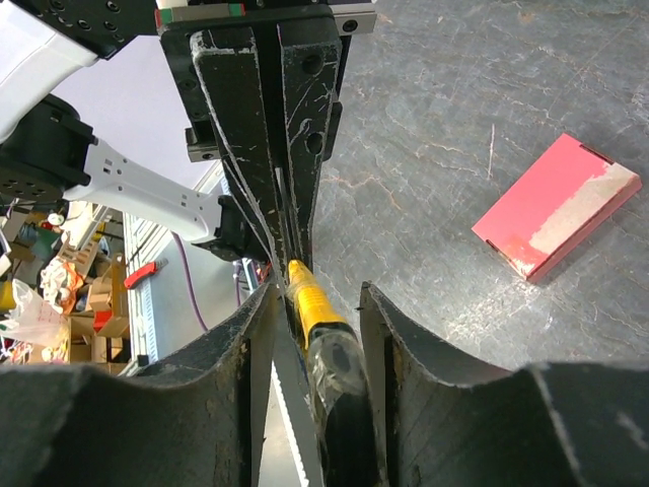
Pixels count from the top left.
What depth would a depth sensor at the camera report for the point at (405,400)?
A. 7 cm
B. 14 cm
A. 7 cm
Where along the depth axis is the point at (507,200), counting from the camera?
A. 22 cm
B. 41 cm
B. 41 cm
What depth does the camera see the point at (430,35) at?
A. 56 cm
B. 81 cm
A. 56 cm
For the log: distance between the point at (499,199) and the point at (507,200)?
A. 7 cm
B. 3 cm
B. 3 cm
